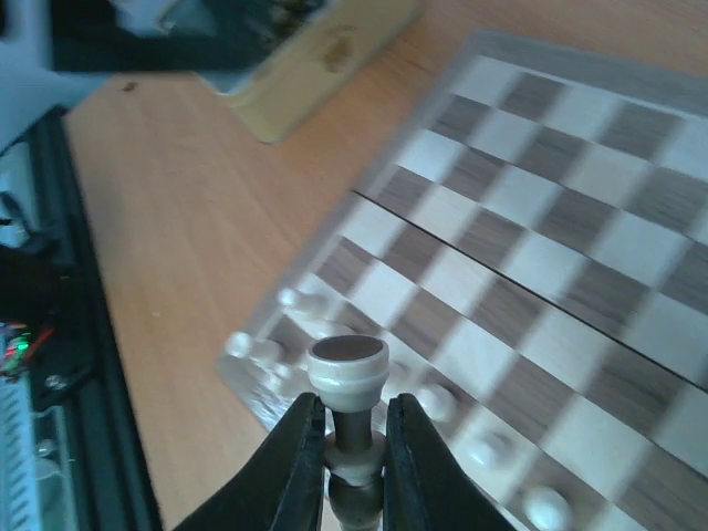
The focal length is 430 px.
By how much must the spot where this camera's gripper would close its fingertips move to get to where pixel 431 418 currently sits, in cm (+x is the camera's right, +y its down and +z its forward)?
(3.6, 4.1, 11.0)

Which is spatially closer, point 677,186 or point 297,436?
point 297,436

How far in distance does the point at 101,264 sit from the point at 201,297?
13.2 centimetres

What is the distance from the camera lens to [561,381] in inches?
7.60

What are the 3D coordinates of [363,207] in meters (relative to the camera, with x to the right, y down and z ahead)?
(0.006, -0.035, 0.271)

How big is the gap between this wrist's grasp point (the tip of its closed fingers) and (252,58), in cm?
8.3

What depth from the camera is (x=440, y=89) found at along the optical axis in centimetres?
28.3

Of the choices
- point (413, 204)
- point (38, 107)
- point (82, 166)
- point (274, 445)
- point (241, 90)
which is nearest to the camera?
point (274, 445)

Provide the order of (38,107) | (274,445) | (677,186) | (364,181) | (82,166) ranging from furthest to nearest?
(38,107) → (82,166) → (364,181) → (677,186) → (274,445)

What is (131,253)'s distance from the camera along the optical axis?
0.380 metres

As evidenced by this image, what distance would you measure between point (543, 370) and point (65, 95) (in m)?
0.640

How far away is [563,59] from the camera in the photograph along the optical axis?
256 mm

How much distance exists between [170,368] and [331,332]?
5.64 inches

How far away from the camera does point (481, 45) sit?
284 millimetres

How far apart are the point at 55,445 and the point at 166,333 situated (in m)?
0.123

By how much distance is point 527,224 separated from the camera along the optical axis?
22.6 centimetres

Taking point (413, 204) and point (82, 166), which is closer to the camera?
point (413, 204)

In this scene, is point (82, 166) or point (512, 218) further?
point (82, 166)

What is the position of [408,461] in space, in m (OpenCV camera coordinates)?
(0.008, 0.029, 0.063)

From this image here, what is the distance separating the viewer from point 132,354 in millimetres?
335

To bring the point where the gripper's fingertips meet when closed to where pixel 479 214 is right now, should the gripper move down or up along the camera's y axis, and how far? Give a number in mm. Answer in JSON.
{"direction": "up", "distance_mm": 60}

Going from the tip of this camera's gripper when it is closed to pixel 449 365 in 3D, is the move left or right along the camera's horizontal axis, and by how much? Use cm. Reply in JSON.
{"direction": "right", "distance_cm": 4.6}

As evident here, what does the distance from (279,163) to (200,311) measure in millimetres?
132

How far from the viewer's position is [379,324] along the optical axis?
23.8cm

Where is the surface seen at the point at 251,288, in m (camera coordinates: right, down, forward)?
(-0.073, 0.018, 0.312)

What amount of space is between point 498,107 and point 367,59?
0.143m

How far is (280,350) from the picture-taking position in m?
0.254
